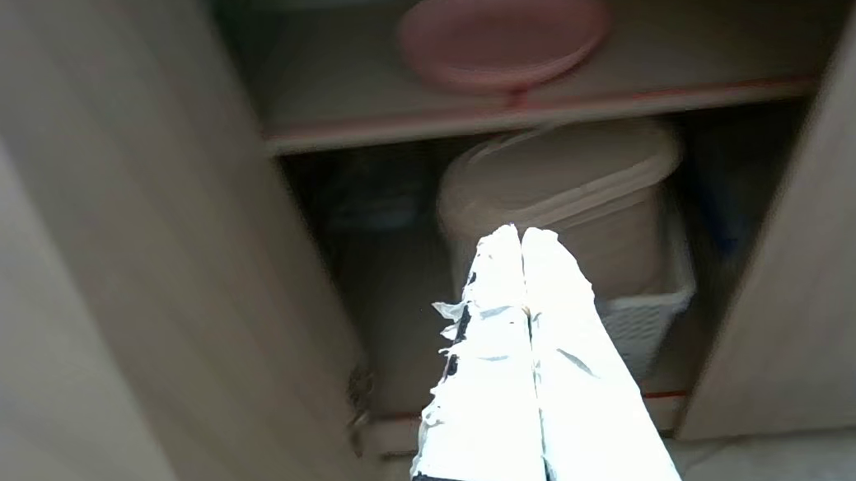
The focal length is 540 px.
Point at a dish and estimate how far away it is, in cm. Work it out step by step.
Position in the image: (503, 32)
Endpoints: (398, 36), (605, 36)
Apparent size = 605 − 398 = 207 px
Physical size ≈ 19.9 cm
Distance from the camera = focal length × physical size ÷ apparent size = 540 × 19.9 ÷ 207 = 51.9 cm
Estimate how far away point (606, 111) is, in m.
0.461
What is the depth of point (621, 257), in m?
0.599
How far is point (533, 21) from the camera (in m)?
0.555
